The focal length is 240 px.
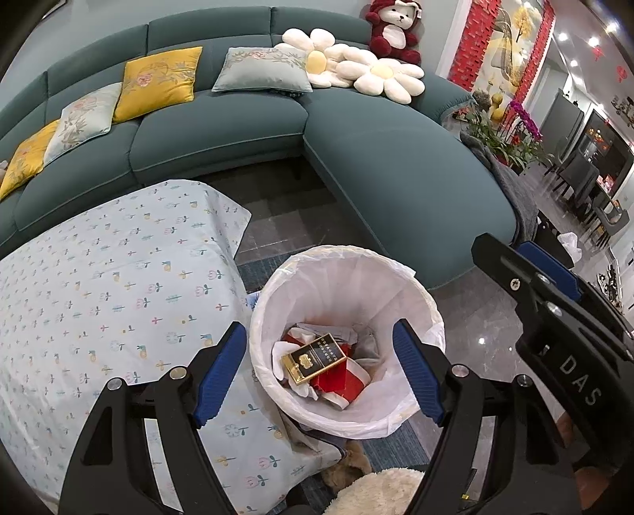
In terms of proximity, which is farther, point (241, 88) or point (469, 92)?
point (469, 92)

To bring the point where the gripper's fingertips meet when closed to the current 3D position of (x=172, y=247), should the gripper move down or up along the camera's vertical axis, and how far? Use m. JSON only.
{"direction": "up", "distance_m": 0.051}

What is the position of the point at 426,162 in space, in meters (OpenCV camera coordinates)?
(0.338, -0.297, 0.667)

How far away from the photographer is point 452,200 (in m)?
0.588

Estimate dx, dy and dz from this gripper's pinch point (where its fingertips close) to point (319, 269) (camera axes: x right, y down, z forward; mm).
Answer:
(3, -17, 227)

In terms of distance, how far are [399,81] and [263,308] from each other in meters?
1.388

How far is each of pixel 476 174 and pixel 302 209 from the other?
2.384ft

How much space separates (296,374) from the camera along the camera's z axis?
1.148 feet

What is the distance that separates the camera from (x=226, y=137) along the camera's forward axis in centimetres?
75.0

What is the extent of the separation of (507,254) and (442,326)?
0.230 m

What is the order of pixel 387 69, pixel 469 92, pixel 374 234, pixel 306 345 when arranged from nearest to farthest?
1. pixel 306 345
2. pixel 374 234
3. pixel 387 69
4. pixel 469 92

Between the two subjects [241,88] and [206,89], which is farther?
[206,89]

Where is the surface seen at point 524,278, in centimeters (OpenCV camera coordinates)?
(9.1, 0.9, 7.9)

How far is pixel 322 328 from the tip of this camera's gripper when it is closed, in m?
0.354

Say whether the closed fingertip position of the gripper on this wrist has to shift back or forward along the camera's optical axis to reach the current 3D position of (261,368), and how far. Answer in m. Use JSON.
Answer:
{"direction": "forward", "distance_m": 0.098}

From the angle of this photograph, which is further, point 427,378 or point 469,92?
point 469,92

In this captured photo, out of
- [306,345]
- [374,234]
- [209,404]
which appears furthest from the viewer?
[374,234]

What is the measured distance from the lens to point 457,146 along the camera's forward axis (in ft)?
2.646

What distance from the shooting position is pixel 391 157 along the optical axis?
649 millimetres

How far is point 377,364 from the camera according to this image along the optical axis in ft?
1.297

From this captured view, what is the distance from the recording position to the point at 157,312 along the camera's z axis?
0.891 feet

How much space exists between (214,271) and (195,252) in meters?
0.049

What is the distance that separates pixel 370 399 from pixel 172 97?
118.8cm

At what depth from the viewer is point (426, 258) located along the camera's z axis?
513mm

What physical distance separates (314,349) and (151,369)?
25.2 cm

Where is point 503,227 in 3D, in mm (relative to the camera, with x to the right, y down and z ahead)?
(595, -96, 618)

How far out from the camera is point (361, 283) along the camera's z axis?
1.286ft
